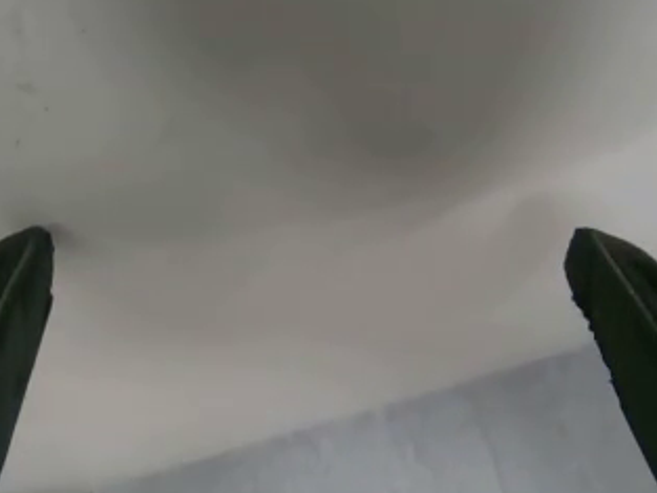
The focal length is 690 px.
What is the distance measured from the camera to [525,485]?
0.605m

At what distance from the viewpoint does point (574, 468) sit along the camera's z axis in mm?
587

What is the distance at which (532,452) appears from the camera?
0.606 metres

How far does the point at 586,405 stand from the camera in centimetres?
58.9

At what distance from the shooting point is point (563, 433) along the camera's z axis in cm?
59.6

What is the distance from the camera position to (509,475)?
2.013 ft
